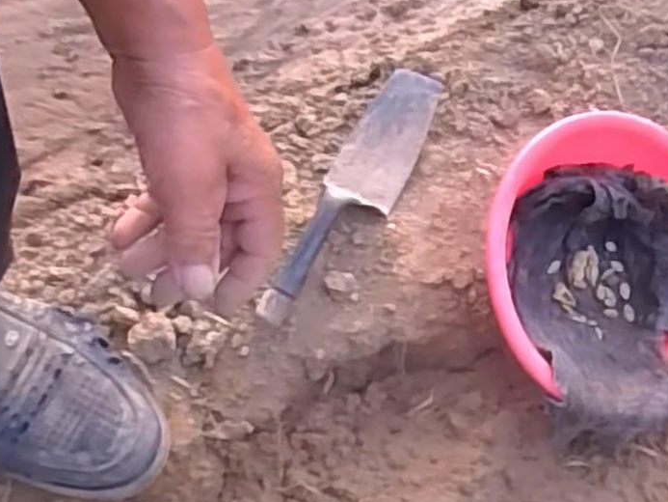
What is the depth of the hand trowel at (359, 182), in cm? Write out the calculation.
Edges: (415, 71), (279, 324)
Physical size ≈ 25.1 cm
Apparent size = √((415 - 279)² + (324 - 71)²) = 287 px
Focal length ≈ 760 px
Distance = focal length × physical size / apparent size = 760 × 25.1 / 287 = 66.5 cm
